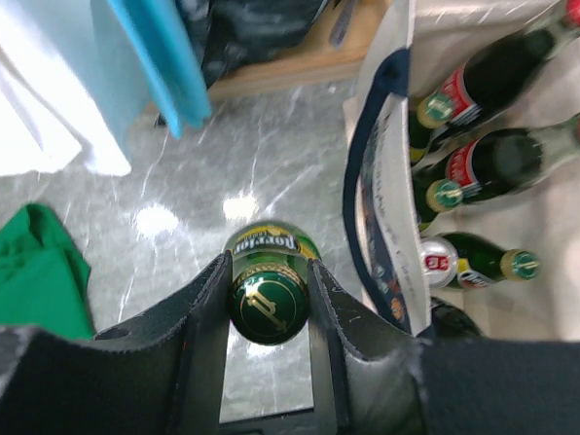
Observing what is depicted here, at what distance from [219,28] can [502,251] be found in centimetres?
32.5

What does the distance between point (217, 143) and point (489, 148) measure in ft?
1.086

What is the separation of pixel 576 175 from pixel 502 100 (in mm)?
92

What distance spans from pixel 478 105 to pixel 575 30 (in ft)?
0.337

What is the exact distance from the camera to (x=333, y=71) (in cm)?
49.7

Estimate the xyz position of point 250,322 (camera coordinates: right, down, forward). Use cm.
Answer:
(-0.9, 2.3, 8.4)

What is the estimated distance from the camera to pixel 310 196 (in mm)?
512

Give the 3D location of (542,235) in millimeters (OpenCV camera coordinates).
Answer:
(244, 17, 366)

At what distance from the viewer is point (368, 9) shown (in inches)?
20.63

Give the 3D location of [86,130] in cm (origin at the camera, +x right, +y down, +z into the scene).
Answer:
(-12.5, -5.3, 23.2)

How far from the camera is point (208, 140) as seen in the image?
0.514 meters

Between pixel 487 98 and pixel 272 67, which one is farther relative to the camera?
pixel 272 67

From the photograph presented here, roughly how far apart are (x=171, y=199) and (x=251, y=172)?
11.2 cm

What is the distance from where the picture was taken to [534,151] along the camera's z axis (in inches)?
11.28

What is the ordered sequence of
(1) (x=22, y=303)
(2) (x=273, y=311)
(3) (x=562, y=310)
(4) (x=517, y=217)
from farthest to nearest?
(1) (x=22, y=303) > (4) (x=517, y=217) > (3) (x=562, y=310) > (2) (x=273, y=311)

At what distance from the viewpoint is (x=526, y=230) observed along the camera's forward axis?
39.2 centimetres

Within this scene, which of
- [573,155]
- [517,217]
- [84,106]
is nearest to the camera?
[84,106]

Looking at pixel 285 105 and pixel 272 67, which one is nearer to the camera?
pixel 272 67

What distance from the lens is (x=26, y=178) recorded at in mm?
502

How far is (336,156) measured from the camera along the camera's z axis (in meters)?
0.518

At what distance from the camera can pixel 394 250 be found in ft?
1.090

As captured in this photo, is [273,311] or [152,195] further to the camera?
[152,195]

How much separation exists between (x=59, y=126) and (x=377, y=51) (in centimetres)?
26.3
